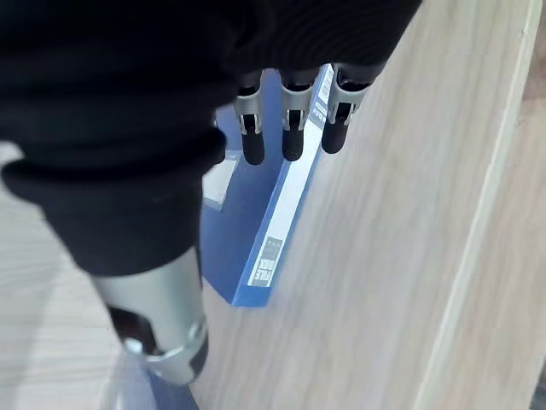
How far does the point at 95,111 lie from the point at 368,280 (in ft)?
0.456

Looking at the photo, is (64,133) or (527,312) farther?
(527,312)

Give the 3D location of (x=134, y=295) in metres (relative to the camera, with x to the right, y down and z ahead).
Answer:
(-0.036, 0.022, 0.071)

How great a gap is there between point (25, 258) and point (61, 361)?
5.36 inches

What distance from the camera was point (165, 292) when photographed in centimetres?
7.4

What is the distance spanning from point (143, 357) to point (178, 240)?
49 mm

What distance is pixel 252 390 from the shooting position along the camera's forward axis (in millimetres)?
187

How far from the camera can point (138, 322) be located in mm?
76

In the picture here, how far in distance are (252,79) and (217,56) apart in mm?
57

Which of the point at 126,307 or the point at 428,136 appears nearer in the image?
the point at 126,307

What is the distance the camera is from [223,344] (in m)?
0.227

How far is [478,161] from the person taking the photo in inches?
4.51

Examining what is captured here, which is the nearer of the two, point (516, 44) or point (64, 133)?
point (64, 133)

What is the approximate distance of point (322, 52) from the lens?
0.202ft

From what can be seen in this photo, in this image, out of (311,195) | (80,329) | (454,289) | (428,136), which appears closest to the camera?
(454,289)

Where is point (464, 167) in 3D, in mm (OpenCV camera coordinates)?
(92, -22, 118)

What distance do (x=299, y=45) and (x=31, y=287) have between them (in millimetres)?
370

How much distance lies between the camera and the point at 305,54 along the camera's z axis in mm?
61

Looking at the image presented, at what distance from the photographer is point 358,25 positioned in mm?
56

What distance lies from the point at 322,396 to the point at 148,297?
12.6 cm

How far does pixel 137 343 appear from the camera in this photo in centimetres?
8.2

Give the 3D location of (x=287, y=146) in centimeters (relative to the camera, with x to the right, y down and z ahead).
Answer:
(1.3, -3.8, 14.4)

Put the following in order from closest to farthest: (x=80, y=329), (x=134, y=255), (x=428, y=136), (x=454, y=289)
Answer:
(x=134, y=255) → (x=454, y=289) → (x=428, y=136) → (x=80, y=329)
